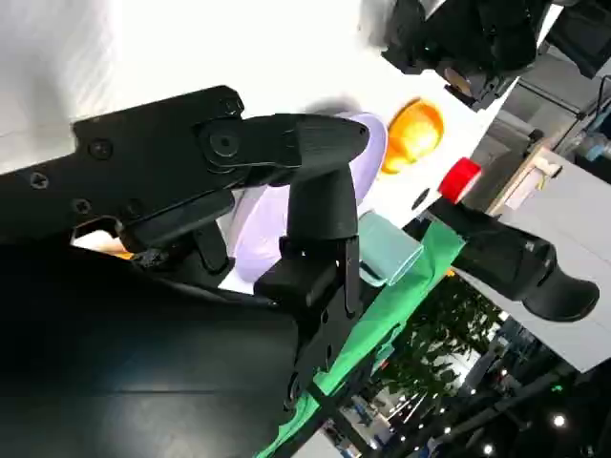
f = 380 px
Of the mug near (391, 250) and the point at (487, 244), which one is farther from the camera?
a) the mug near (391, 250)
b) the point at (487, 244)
b

